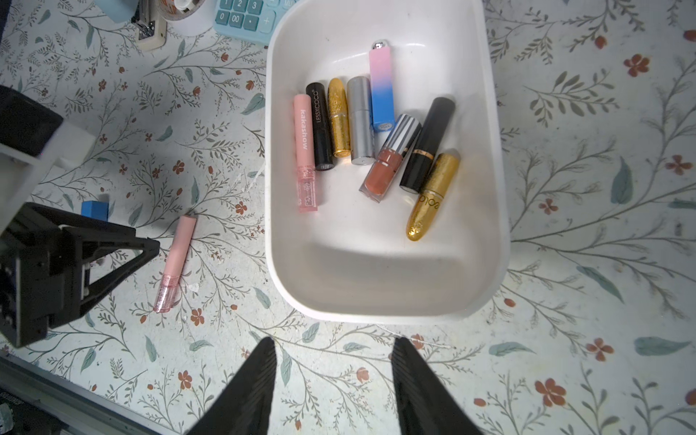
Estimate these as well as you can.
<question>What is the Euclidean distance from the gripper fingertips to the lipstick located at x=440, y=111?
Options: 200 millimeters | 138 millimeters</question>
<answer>200 millimeters</answer>
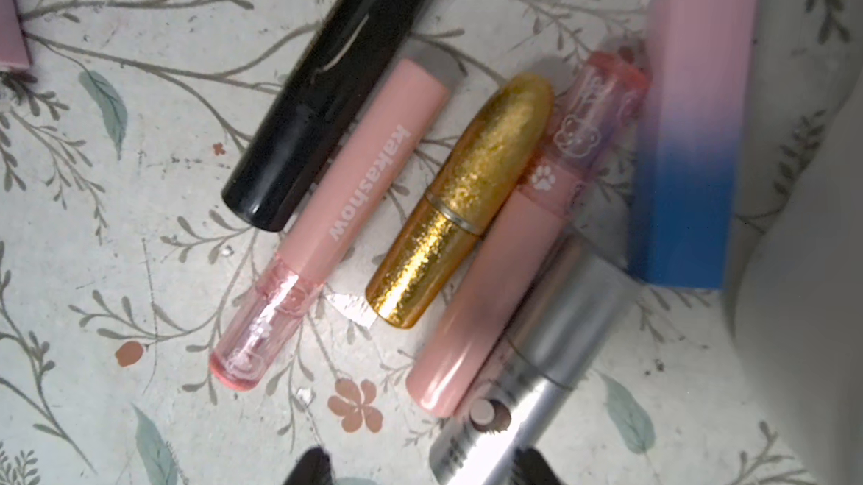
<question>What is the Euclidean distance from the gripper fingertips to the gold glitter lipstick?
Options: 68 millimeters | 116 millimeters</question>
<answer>68 millimeters</answer>
